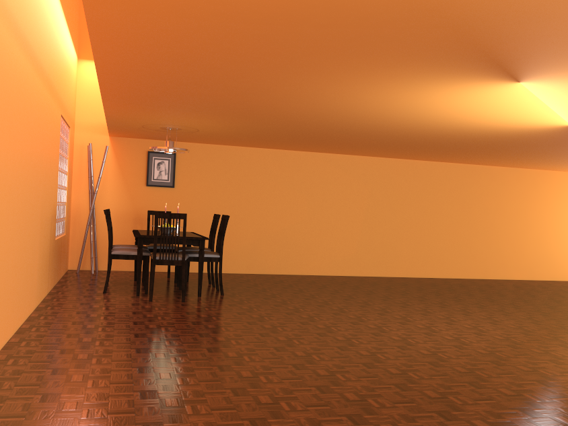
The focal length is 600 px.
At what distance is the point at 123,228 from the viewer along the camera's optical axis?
7662 mm

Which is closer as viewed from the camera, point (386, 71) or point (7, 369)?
point (7, 369)

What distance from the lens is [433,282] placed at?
26.7 ft

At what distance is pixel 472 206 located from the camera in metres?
8.98

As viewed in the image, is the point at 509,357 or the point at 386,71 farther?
the point at 509,357

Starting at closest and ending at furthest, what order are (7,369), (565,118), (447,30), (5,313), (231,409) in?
(231,409) → (447,30) → (7,369) → (5,313) → (565,118)

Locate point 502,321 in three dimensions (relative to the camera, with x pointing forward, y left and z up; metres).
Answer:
(5.22, -1.90, -0.95)

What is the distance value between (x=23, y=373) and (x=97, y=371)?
13.6 inches

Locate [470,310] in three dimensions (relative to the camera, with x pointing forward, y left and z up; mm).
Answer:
(5753, -1791, -940)

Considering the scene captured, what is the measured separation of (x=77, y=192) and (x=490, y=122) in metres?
5.00

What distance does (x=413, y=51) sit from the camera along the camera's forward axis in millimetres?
3092

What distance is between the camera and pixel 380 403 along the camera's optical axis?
273cm

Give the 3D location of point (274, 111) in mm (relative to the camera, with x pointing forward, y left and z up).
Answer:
(5117, 78, 869)

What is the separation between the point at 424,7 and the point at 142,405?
2.03m

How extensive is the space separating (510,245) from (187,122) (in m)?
5.60

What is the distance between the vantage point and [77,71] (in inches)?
293

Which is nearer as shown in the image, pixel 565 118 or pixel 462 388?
pixel 462 388

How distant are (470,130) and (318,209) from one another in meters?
3.04

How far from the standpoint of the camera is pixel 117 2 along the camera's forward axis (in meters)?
2.56

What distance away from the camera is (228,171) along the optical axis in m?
8.01

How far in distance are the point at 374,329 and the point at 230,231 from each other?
382 centimetres

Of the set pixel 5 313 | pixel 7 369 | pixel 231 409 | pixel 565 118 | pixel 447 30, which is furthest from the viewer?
pixel 565 118

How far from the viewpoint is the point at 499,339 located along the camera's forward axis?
4.39m
